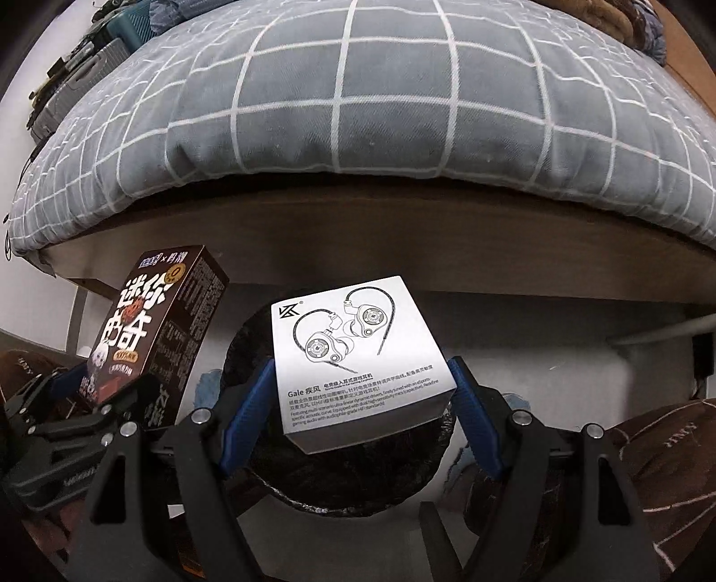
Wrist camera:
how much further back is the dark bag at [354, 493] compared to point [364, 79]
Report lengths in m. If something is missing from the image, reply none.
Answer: 0.175 meters
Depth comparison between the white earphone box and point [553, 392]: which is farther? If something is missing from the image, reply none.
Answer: point [553, 392]
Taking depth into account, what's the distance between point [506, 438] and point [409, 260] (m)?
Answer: 0.199 meters
